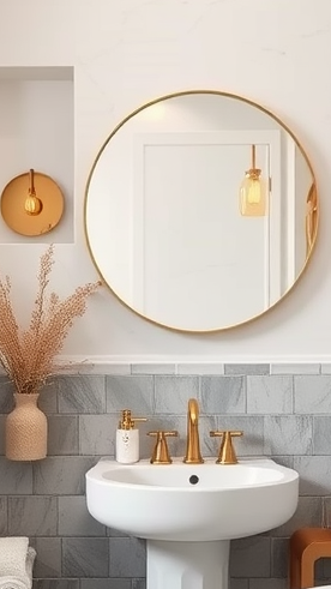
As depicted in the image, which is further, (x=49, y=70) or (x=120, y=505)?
(x=49, y=70)

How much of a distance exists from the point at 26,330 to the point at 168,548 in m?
0.87

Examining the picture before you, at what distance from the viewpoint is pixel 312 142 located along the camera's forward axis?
10.1 ft

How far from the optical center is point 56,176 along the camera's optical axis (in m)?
3.18

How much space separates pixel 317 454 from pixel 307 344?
0.35 metres

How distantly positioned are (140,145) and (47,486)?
1121mm

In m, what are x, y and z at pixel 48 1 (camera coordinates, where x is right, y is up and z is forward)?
(-0.37, 0.92, 3.11)

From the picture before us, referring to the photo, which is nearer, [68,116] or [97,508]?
[97,508]

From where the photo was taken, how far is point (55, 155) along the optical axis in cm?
319

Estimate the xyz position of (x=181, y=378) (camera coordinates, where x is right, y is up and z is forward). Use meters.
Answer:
(0.05, -0.27, 3.02)

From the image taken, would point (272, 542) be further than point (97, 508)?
Yes

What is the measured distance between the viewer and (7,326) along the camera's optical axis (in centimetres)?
292

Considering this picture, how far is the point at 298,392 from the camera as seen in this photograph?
9.95ft

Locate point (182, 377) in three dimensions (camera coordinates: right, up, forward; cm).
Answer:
(6, -26, 302)

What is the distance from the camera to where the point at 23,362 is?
115 inches

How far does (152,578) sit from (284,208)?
1.22 metres

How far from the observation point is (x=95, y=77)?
3092 mm

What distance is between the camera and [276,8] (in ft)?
10.2

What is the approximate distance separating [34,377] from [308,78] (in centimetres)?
128

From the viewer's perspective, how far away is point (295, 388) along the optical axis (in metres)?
3.03

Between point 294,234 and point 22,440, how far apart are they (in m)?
1.07
